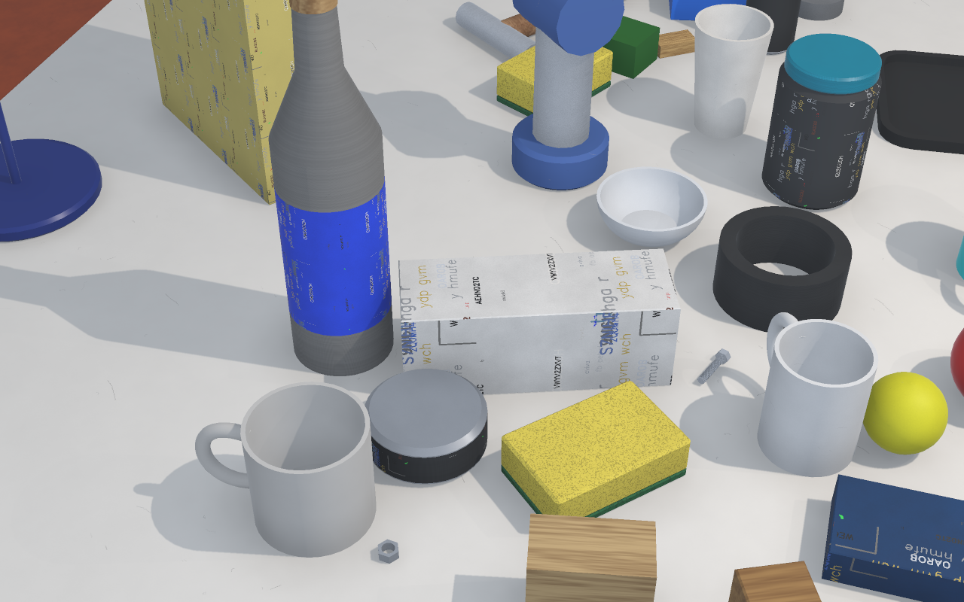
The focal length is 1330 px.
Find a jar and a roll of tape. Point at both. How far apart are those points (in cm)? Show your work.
Jar: pixel (822, 120), depth: about 107.8 cm
Roll of tape: pixel (788, 247), depth: about 107.2 cm
Gap in the image plane: about 10.7 cm
Depth gap = 107.8 - 107.2 = 0.6 cm
Total distance = sqrt(gap in the image plane^2 + depth gap^2) = sqrt(10.7^2 + 0.6^2) = 10.7 cm
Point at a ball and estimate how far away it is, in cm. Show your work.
Pixel: (905, 413)
Edge pixels: (867, 403), (946, 424)
Size in pixels = sqrt((946 - 867)^2 + (424 - 403)^2) = 82 px
Actual size: about 5.2 cm
Depth = focal length * actual size / size in pixels = 1330 * 5.2 / 82 = 84.3 cm
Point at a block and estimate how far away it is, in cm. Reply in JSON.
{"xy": [675, 44], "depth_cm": 133.3}
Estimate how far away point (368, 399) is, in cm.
91.7
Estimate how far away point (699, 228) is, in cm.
112.1
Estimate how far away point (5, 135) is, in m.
1.113
